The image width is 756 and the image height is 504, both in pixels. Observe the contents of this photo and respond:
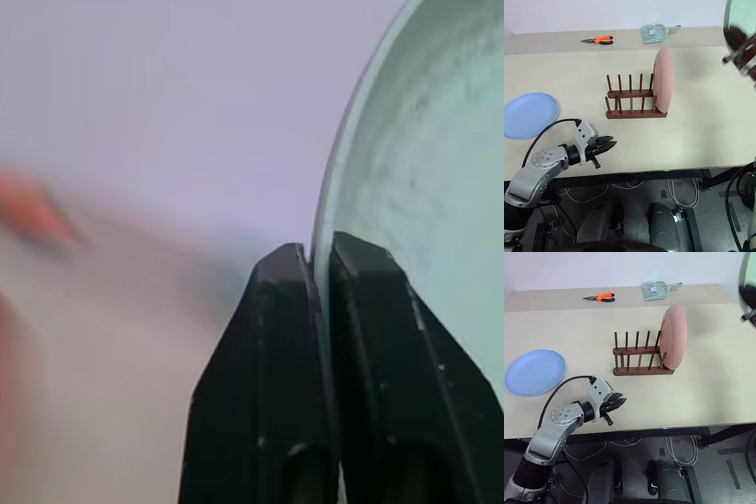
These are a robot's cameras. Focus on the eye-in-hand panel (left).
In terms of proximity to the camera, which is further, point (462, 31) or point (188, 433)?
point (462, 31)

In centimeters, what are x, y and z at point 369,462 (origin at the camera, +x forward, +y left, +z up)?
(6.4, -1.2, -2.2)

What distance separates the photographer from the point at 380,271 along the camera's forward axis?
7.9 cm

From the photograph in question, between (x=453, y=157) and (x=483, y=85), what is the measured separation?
20 mm

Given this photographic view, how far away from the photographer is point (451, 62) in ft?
0.418

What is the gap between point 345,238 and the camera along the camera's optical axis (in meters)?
0.088

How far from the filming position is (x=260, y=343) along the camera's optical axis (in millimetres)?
70

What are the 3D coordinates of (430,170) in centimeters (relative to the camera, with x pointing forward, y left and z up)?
(12.2, -3.7, 1.7)

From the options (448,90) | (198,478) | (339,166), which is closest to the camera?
(198,478)

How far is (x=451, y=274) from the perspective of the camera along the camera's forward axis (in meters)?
0.121

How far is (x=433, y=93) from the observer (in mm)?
124

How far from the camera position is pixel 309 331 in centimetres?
7.2

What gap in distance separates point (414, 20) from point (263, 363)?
78 millimetres

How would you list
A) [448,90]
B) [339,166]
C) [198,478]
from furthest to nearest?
1. [448,90]
2. [339,166]
3. [198,478]

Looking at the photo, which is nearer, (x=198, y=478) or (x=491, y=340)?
(x=198, y=478)

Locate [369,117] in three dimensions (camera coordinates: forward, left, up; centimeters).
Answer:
(11.3, -2.2, 2.6)

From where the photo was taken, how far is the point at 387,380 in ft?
0.217

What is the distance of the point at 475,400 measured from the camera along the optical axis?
0.066 m

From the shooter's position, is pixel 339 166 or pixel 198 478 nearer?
pixel 198 478

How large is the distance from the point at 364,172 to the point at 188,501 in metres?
0.075
